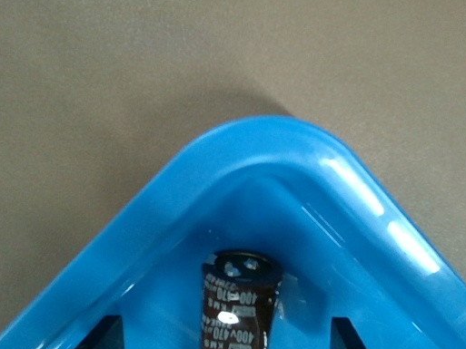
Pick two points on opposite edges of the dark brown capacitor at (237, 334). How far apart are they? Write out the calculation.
True span ≈ 2.3 cm
Endpoints: (201, 332), (267, 336)
Span in pixels = sqrt((267 - 201)^2 + (336 - 332)^2) = 66 px
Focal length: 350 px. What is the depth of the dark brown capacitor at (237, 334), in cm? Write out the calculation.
Depth = focal length * true span / span in pixels = 350 * 2.3 / 66 = 12.2 cm
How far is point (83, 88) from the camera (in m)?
0.123
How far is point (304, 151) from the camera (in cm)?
10.0
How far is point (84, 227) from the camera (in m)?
0.138
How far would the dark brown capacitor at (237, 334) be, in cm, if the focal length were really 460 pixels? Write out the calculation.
Depth = focal length * true span / span in pixels = 460 * 2.3 / 66 = 16.0 cm
